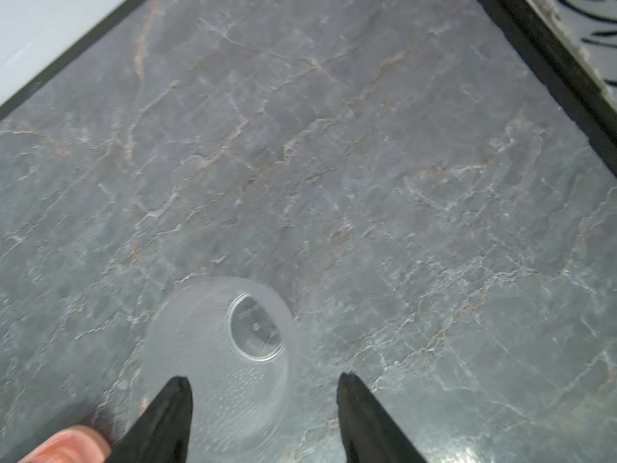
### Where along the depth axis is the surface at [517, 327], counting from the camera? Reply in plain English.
The surface at [517, 327] is at a depth of 19.1 centimeters.

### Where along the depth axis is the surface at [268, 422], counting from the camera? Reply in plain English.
The surface at [268, 422] is at a depth of 19.6 centimeters.

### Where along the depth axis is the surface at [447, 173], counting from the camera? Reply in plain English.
The surface at [447, 173] is at a depth of 20.1 centimeters.

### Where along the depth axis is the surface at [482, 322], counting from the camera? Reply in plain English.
The surface at [482, 322] is at a depth of 19.3 centimeters.

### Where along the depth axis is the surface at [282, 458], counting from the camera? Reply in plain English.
The surface at [282, 458] is at a depth of 19.4 centimeters.

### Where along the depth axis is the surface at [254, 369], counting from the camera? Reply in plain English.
The surface at [254, 369] is at a depth of 19.8 centimeters.

